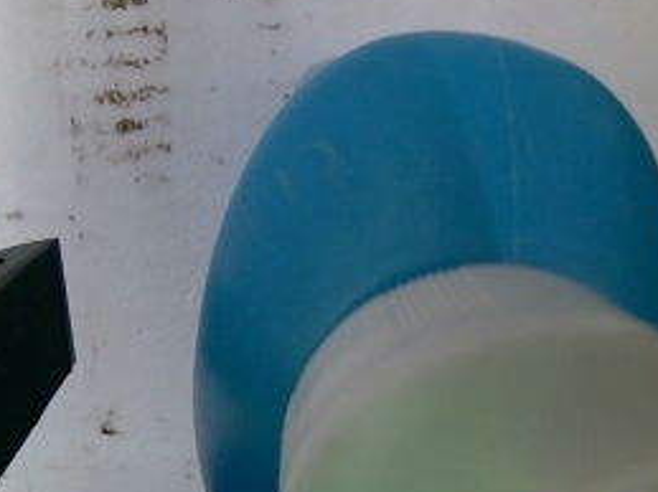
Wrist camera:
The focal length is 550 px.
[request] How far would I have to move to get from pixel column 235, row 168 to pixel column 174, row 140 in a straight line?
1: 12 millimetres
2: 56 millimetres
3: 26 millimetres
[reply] 3
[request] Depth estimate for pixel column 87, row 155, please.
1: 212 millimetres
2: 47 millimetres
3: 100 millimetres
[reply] 1
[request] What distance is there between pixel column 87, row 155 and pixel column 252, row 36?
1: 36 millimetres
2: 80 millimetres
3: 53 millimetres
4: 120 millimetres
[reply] 2
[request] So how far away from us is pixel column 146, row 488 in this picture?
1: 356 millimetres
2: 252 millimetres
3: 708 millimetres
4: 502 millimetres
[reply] 2
